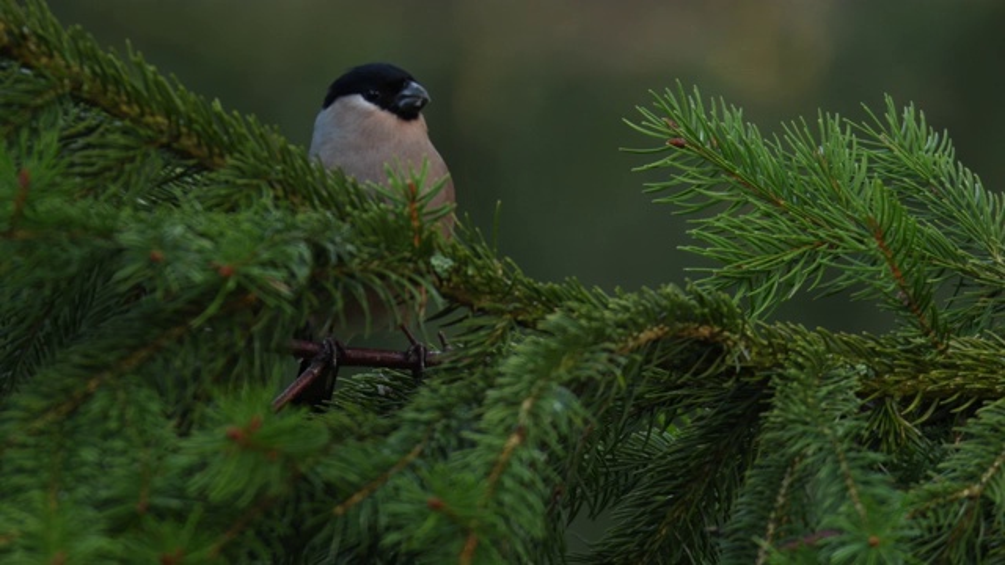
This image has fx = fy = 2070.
**Question:** Check whether the width of the small bird located at (365, 154) is under 22 millimeters.
**Answer:** No

